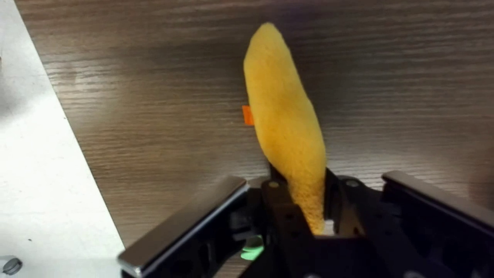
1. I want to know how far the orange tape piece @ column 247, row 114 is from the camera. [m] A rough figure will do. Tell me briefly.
About 0.17 metres from the camera.
